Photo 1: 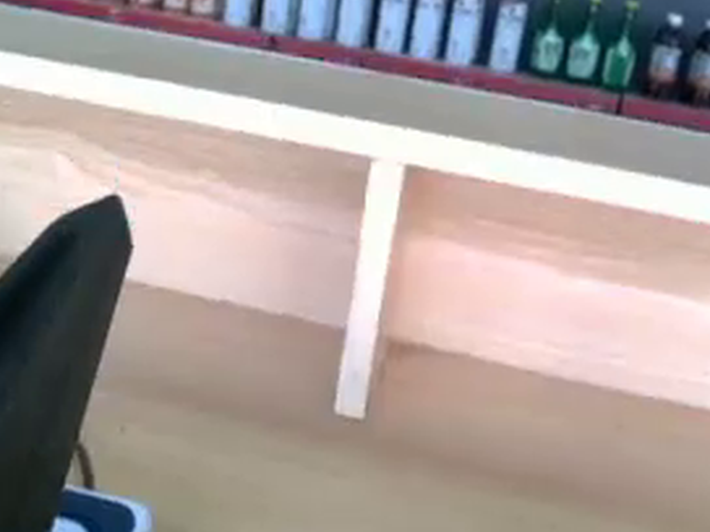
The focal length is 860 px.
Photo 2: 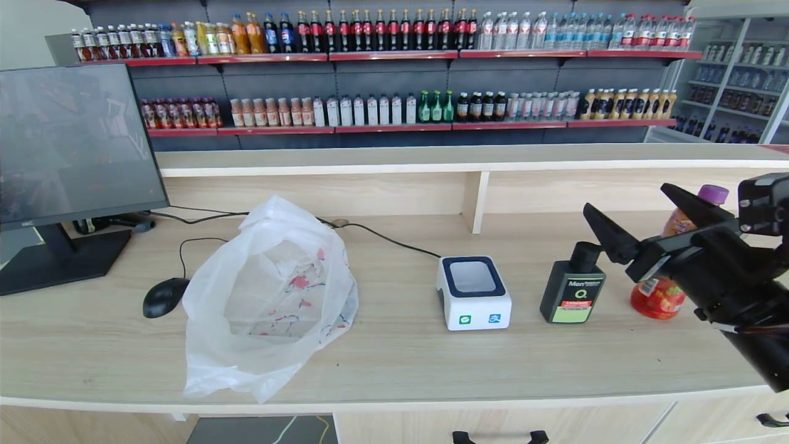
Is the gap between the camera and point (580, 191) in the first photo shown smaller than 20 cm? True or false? False
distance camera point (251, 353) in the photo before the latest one About 52.3 cm
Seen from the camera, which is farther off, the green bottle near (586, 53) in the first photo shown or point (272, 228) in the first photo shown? The green bottle near (586, 53) in the first photo shown
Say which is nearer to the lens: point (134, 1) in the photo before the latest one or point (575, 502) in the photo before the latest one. Point (575, 502) in the photo before the latest one
